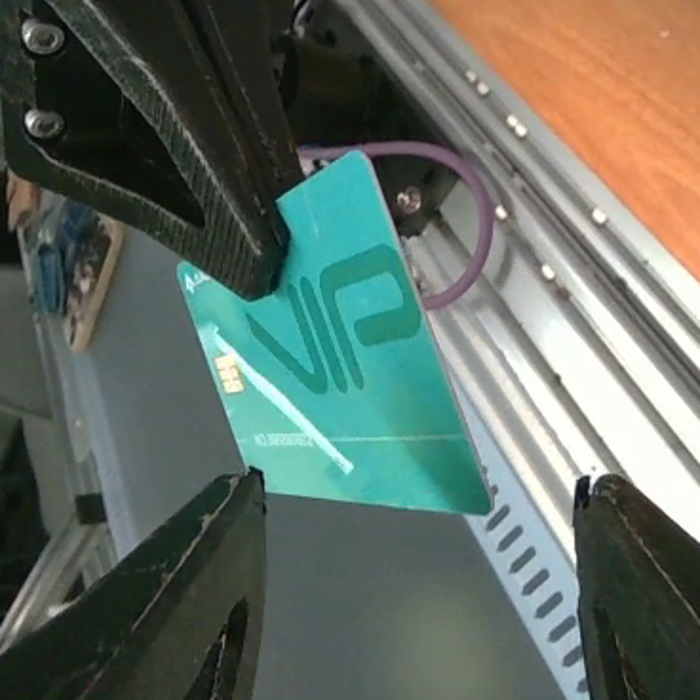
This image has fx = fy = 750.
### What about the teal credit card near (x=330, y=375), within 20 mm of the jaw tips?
no

